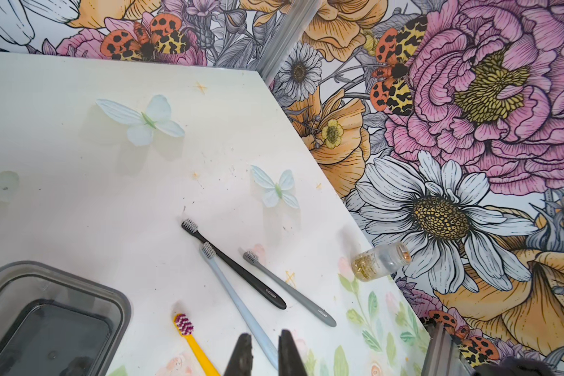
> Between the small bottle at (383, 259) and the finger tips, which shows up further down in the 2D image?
the finger tips
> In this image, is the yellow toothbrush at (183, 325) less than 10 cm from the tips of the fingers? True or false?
false
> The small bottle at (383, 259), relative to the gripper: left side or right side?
right
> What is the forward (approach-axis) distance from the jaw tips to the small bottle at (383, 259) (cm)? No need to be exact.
29
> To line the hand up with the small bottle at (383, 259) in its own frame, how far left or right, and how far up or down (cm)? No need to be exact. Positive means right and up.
21, -18
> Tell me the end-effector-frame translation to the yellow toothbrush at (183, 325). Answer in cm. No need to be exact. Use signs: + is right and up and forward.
-9, -14, 12
